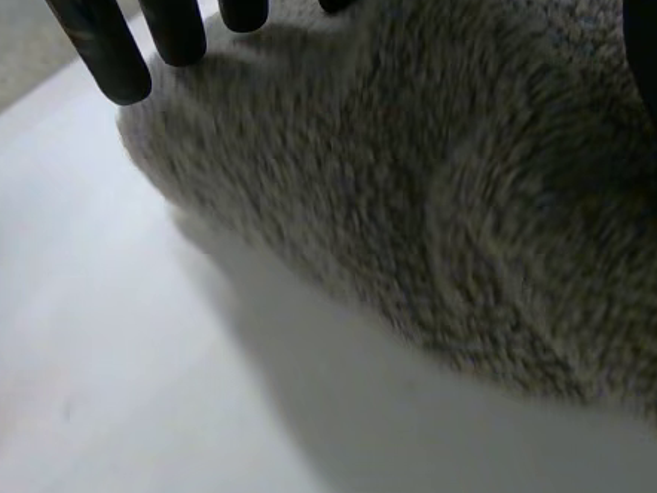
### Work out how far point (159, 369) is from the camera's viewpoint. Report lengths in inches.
6.8

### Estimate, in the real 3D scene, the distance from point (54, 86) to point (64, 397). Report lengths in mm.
458

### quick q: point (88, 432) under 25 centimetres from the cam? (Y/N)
Y

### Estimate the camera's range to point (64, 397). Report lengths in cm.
18.6

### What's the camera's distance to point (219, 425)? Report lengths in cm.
14.7

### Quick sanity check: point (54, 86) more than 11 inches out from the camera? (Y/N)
Y

